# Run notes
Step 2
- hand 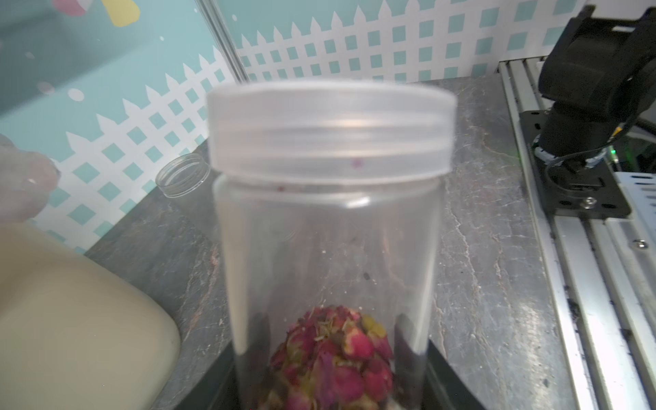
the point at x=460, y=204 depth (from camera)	302 millimeters.
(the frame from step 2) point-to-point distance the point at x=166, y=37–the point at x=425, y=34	634 millimeters.
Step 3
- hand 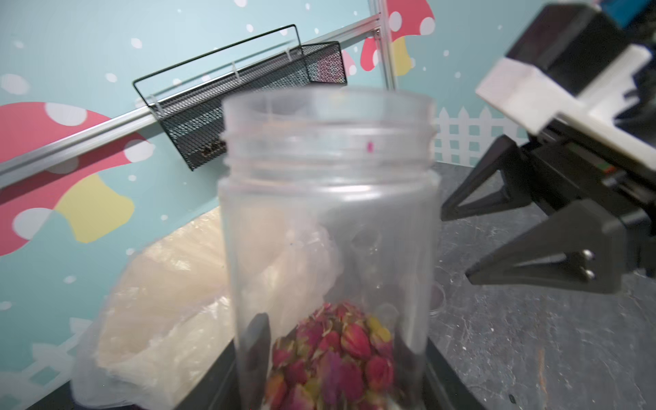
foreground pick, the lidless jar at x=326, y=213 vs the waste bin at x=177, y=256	The lidless jar.
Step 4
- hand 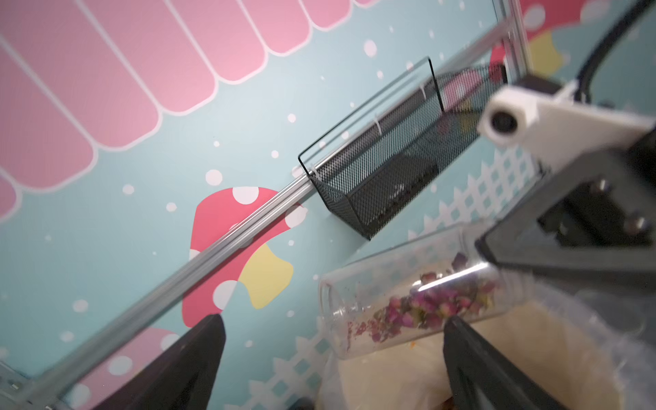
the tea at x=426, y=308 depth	145 millimeters.
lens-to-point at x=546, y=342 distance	218 millimeters.
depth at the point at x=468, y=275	142 millimeters.
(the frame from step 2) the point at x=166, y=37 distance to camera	573 millimeters.
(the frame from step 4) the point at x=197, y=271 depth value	386 millimeters.
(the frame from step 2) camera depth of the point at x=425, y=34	525 millimeters.
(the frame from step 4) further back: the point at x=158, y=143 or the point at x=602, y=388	The point at x=158, y=143.
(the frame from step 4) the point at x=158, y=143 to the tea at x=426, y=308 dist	448 millimeters.
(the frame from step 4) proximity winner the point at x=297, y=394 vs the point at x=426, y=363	The point at x=426, y=363.
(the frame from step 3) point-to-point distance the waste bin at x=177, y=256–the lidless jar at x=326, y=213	369 millimeters.
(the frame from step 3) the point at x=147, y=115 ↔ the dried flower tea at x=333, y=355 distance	544 millimeters.
